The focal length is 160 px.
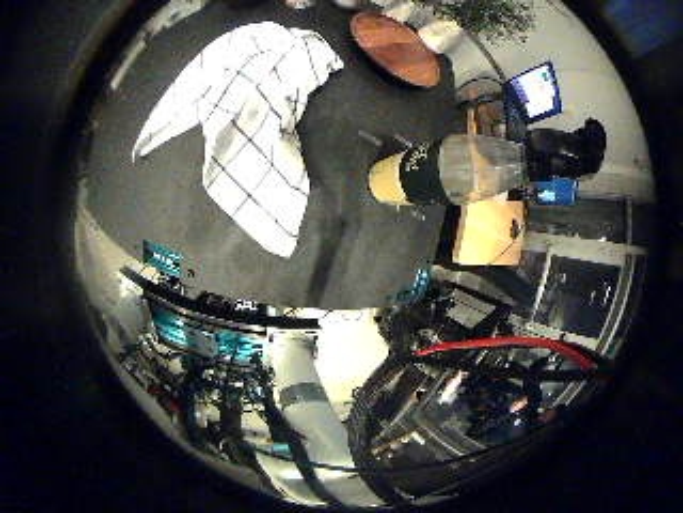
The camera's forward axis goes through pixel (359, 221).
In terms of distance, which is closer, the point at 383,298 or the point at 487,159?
the point at 487,159

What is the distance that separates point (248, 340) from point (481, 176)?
51.9cm

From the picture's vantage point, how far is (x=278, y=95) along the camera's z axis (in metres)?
0.168

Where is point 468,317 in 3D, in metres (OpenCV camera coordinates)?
(1.263, 1.230, 1.509)

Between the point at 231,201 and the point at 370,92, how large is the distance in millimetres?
319

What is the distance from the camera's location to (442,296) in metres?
1.404

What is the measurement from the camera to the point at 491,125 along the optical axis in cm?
59.0

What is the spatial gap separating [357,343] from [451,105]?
184.2 centimetres

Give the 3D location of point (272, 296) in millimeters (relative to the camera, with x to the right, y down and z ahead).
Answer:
(-149, 128, 216)

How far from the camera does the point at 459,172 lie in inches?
5.20

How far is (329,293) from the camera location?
262mm

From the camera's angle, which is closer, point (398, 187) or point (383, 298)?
point (398, 187)

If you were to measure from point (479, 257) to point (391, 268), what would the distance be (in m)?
0.458

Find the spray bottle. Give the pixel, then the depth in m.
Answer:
(445, 172), 0.142 m

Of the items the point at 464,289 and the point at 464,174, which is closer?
the point at 464,174

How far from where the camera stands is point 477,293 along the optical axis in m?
1.189

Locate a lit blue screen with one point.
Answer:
[534, 90]

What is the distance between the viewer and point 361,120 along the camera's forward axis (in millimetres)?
272

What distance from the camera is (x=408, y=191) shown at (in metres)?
0.197
